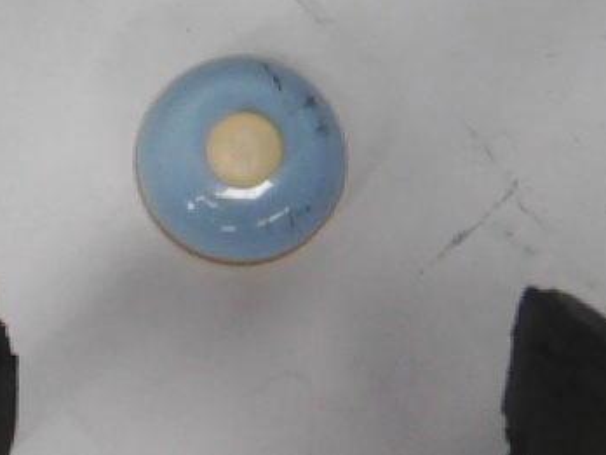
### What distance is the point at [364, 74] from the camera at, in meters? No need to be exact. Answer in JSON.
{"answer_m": 0.26}

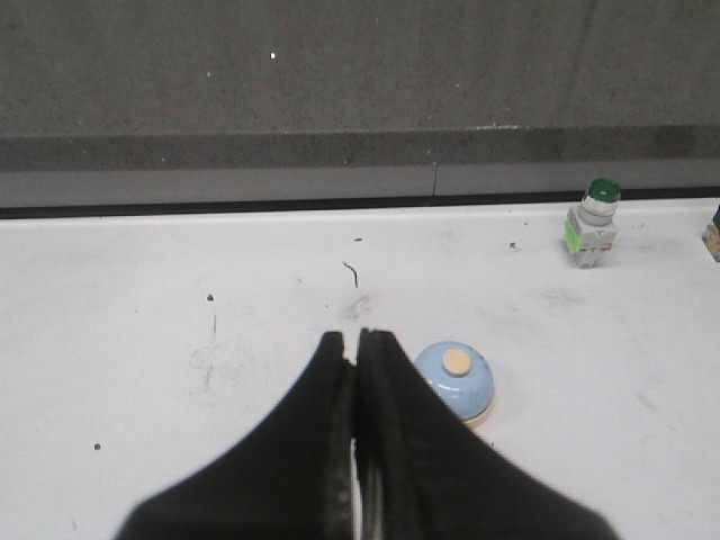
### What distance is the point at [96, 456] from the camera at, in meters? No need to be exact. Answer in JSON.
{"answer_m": 0.37}

